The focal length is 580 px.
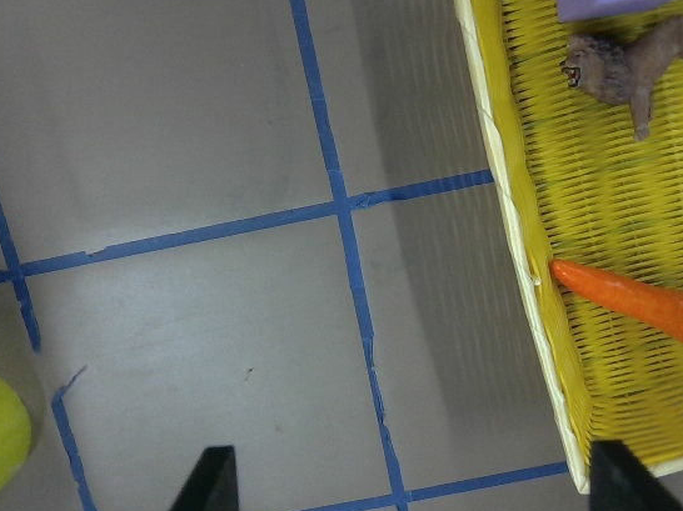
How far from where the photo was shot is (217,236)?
0.424 metres

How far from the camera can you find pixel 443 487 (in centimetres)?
45.8

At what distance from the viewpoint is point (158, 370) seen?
1.466 feet

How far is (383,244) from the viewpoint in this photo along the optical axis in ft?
1.380

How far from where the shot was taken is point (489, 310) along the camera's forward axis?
1.403 ft

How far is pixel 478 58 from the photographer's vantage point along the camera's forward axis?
331mm

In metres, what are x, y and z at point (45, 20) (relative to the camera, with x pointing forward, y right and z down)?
(0.398, -0.200, -0.159)

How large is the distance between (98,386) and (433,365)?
0.256 meters

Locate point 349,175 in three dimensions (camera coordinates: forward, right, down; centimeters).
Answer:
(41.2, 0.6, -5.7)

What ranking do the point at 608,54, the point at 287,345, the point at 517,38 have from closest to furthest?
the point at 608,54
the point at 517,38
the point at 287,345

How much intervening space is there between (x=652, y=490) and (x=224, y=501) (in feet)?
0.304

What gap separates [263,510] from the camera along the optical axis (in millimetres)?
467

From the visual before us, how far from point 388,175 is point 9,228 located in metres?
0.276

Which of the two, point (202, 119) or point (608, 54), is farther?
point (202, 119)

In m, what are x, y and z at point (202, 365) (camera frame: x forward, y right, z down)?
(0.444, -0.105, 0.083)

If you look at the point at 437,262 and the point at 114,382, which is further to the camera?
the point at 114,382

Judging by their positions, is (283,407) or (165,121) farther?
(283,407)

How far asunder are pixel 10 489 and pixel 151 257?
0.746 feet

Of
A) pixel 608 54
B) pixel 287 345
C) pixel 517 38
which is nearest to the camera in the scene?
pixel 608 54

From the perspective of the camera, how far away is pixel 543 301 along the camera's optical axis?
36.8cm

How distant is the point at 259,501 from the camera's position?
466mm

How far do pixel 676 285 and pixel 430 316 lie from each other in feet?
0.588

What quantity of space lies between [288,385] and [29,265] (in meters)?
0.209
